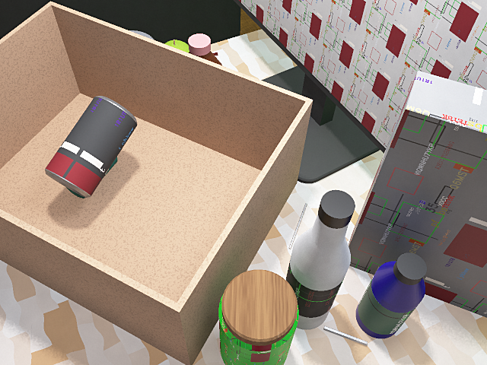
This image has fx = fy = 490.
1. camera to point (x=36, y=43) distance pls
Around 69 centimetres.
2. What's the camera depth reading for the jar at (x=257, y=319)?
Around 47 centimetres.
3. Depth to the can at (x=92, y=146), please.
Around 62 centimetres.
4. Quick one: point (x=93, y=324) nearer the lens than the bottle at (x=392, y=296)? Answer yes or no.
No.
5. What's the camera's distance to point (x=126, y=348)?
Around 58 centimetres.
6. Range to point (x=227, y=220)?
Around 68 centimetres.
7. Checking: how far is point (x=307, y=92) from my camera right now?
Around 77 centimetres.
8. distance camera point (x=128, y=282)
Around 45 centimetres.
